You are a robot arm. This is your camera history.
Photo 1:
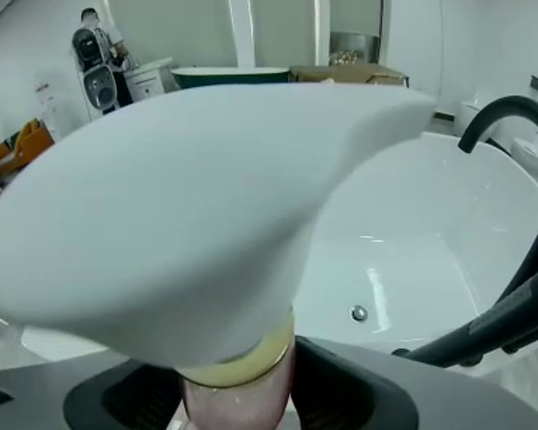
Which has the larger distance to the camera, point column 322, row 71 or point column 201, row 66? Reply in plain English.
Between point column 322, row 71 and point column 201, row 66, the one lying at greater depth is point column 201, row 66.
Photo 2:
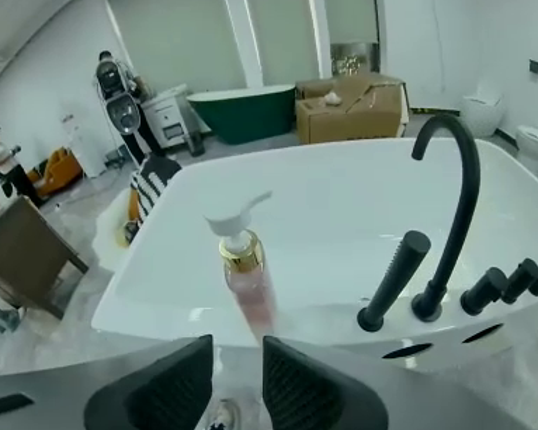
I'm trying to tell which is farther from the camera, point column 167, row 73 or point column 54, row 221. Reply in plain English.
Comparing point column 167, row 73 with point column 54, row 221, the object at greater depth is point column 167, row 73.
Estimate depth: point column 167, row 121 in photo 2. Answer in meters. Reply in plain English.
The estimated depth of point column 167, row 121 in photo 2 from the camera is 2.33 meters.
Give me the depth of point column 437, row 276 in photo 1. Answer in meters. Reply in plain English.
Measured from the camera, point column 437, row 276 in photo 1 is 0.71 meters away.
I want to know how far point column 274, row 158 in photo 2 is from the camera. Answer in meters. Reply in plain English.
The distance between the lens and point column 274, row 158 in photo 2 is 0.80 meters.
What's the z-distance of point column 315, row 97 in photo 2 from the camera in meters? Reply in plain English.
The camera depth at point column 315, row 97 in photo 2 is 2.04 meters.
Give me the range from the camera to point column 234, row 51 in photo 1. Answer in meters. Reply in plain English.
The depth of point column 234, row 51 in photo 1 is 2.23 meters.
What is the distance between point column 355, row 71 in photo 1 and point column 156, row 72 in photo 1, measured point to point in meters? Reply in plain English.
From point column 355, row 71 in photo 1 to point column 156, row 72 in photo 1 it is 1.92 meters.
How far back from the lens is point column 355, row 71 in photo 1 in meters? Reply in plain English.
Point column 355, row 71 in photo 1 lies at roughly 1.40 meters from the camera.
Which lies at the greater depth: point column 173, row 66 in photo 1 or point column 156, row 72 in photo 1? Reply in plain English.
Of point column 173, row 66 in photo 1 and point column 156, row 72 in photo 1, the camera is farther from point column 173, row 66 in photo 1.
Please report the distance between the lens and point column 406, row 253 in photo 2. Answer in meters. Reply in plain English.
The camera is separated from point column 406, row 253 in photo 2 by 0.18 meters.
